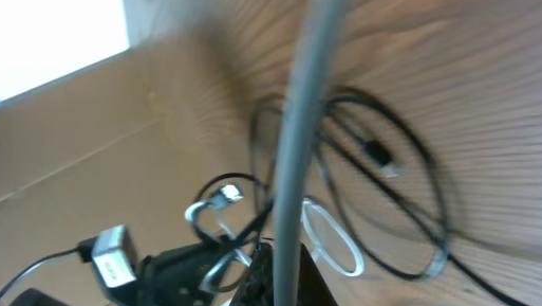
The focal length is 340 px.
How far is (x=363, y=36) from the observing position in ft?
0.589

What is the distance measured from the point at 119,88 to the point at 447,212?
98.6 cm

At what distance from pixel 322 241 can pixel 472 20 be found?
309mm

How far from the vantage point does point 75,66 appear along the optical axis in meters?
0.929

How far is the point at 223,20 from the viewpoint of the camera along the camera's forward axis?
1.051 feet

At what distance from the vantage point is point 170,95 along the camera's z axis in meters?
0.758

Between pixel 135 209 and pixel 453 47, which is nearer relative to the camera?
pixel 453 47

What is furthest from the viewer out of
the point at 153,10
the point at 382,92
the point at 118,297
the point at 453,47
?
the point at 153,10

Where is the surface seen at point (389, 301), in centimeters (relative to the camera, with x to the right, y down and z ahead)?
(11.2, 14.0, 32.4)

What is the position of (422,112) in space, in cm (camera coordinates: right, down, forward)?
(7.6, -2.0, 17.2)

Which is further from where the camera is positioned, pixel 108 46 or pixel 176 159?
pixel 176 159

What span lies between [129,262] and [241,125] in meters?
0.206

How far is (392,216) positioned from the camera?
24.4 centimetres

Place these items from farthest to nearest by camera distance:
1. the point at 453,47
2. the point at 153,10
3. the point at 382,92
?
the point at 153,10 → the point at 382,92 → the point at 453,47

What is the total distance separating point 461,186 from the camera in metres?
0.175

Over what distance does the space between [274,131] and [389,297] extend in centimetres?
19.3

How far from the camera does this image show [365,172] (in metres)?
0.245

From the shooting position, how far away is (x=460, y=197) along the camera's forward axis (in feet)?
0.588

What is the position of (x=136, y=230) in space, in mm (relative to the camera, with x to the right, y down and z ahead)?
(-385, 222, 990)

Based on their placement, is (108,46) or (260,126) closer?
(260,126)

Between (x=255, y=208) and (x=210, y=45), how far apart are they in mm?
307

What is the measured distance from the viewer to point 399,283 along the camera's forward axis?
0.286 metres

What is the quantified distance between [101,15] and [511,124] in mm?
824
